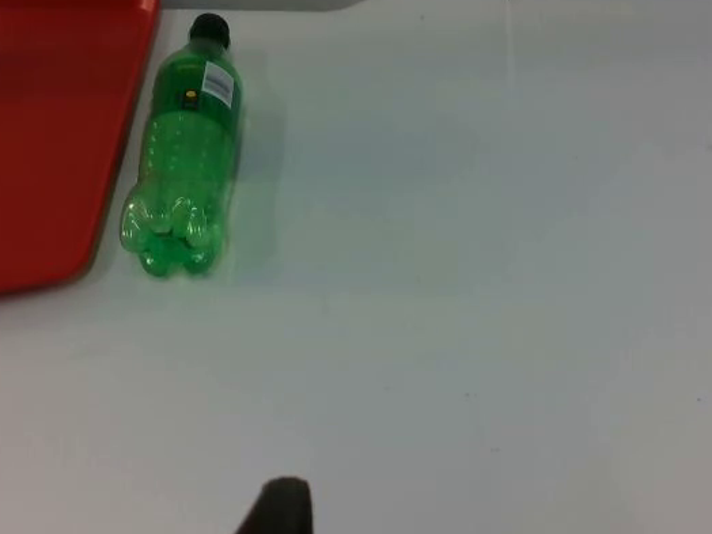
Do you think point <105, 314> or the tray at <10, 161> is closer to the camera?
Point <105, 314> is closest.
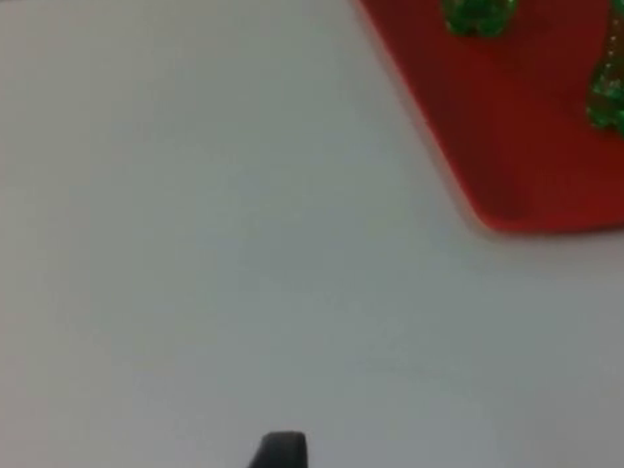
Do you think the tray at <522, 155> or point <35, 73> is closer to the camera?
The tray at <522, 155> is closest.
